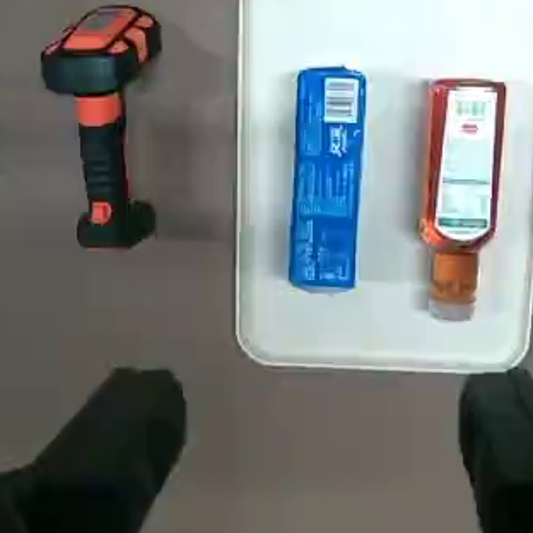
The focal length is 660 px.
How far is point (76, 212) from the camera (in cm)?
58.7
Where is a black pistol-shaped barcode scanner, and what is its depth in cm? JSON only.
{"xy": [99, 55], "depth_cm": 47.6}
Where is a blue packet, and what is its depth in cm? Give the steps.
Position in the image: (332, 94)
Edge pixels: (321, 287), (333, 66)
Span in the image = √((333 - 321)² + (287 - 66)²) = 221 px
Real span ≈ 17.6 cm
Depth = focal length × real span / span in the image = 660 × 17.6 / 221 = 52.6 cm
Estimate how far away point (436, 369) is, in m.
0.61
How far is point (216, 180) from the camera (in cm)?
58.1
